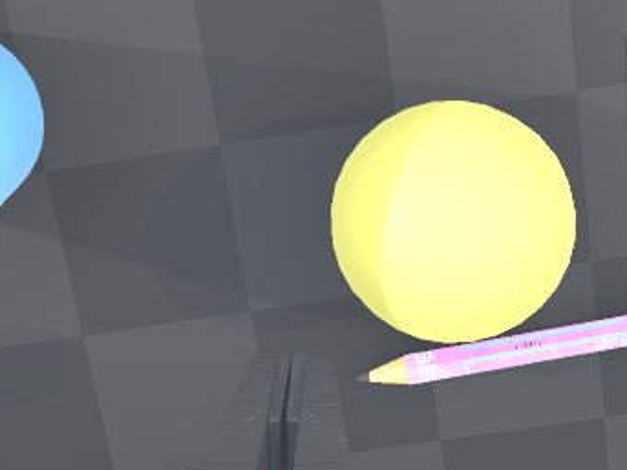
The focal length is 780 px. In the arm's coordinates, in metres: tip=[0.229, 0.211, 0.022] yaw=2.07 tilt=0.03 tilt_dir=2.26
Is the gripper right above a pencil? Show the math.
Pencil: pixel (529, 348)
Going straight down, the gripper lands at: (299, 288)
Error right in the picture: about 0.063 m
Error up in the picture: about -0.014 m
Picture right, in the arm's axes = (cos(yaw), sin(yaw)) = (cos(2.07), sin(2.07)) = (-0.479, 0.878)
Picture up, in the arm's axes = (-sin(yaw), cos(yaw)) = (-0.878, -0.479)
Move = error right * picture right + error up * picture up = 0.063 * (-0.479, 0.878) + (-0.014) * (-0.878, -0.479) = (-0.018, 0.062) m
New position = tip + move = (0.229, 0.211) + (-0.018, 0.062) = (0.211, 0.273) m
Length of the move = sqrt((-0.018)^2 + 0.062^2) = 0.065 m
Lined up (within 0.02 m)? 0.065 >= 0.02, so no
